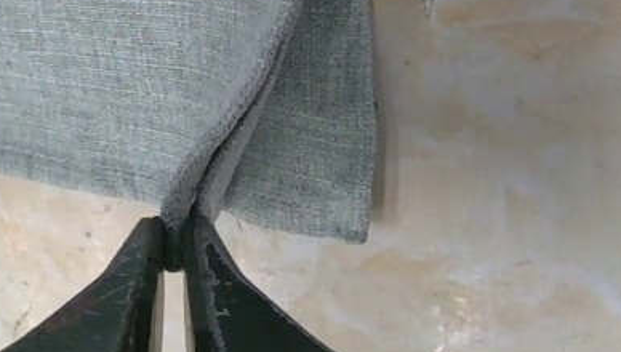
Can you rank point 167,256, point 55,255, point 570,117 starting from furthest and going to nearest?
point 55,255, point 570,117, point 167,256

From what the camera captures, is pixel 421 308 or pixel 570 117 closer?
pixel 570 117

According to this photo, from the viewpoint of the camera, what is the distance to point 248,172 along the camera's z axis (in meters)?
0.180

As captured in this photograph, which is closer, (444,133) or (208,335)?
(208,335)

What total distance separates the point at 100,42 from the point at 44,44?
0.072ft

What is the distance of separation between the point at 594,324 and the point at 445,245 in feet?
0.115

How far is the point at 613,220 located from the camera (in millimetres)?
154

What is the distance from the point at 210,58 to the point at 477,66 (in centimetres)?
6.3

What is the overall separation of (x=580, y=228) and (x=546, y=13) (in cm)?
4.7

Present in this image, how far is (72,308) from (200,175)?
7.8 centimetres

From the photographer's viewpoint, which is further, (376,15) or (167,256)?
(376,15)

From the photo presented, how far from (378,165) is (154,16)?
6.7cm

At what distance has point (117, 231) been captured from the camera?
0.224m

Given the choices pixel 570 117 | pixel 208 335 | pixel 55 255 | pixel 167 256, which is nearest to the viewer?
pixel 208 335

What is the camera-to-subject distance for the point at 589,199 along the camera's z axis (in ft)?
0.503

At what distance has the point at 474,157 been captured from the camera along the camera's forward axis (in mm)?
159

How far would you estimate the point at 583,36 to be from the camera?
0.138 metres

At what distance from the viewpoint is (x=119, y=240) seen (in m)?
0.226

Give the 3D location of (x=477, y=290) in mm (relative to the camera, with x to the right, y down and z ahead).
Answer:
(39, 27, 176)

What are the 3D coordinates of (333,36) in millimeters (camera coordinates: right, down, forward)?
(5, -31, 155)

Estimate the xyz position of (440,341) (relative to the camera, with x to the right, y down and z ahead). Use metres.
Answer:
(0.033, 0.042, 0.189)

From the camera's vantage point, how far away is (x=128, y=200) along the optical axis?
0.700ft

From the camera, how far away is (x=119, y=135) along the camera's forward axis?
0.636 ft
